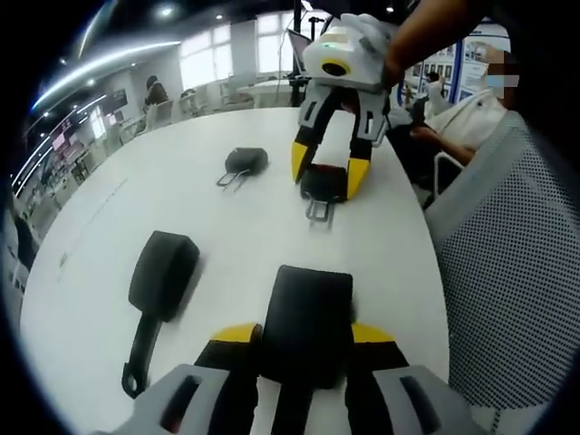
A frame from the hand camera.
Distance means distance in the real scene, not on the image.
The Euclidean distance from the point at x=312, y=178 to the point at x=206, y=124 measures 51.1cm.
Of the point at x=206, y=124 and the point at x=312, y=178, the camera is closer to the point at x=312, y=178.
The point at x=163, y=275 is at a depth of 12.2cm.
